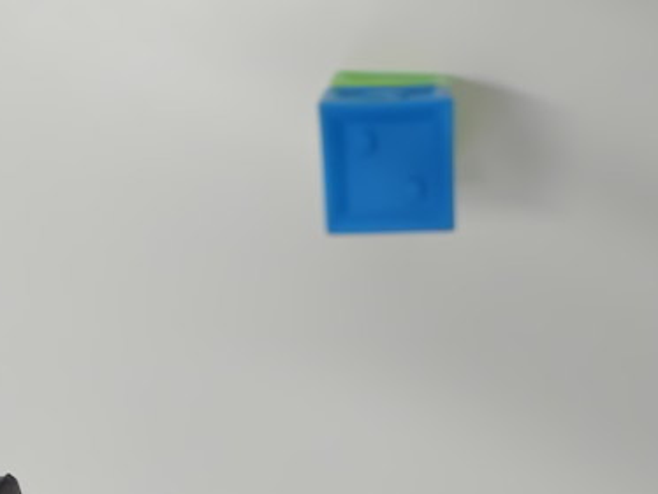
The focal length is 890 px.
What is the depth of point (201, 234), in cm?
47.3
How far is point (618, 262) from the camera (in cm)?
47.6
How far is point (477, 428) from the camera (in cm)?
50.3
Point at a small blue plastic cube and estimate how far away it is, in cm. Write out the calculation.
Position in the image: (387, 134)
Edges: (324, 155), (453, 155)
Size in pixels = 453 - 324 = 129 px
Physical size ≈ 5.2 cm
Depth = focal length * physical size / size in pixels = 890 * 5.2 / 129 = 35.9 cm
